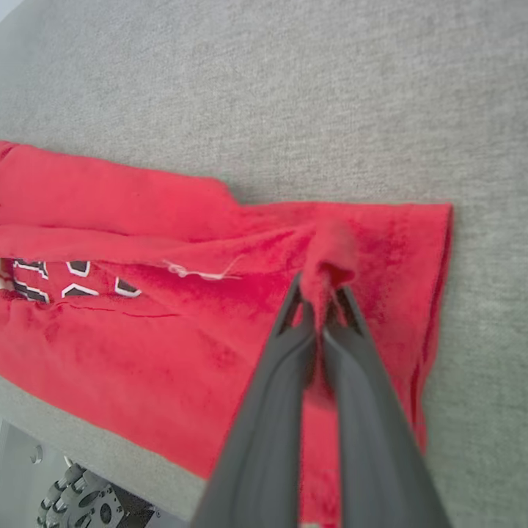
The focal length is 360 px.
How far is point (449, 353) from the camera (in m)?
0.116
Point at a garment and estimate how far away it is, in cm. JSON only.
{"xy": [139, 316], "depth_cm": 18.0}
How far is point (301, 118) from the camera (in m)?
0.151
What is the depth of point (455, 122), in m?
0.121
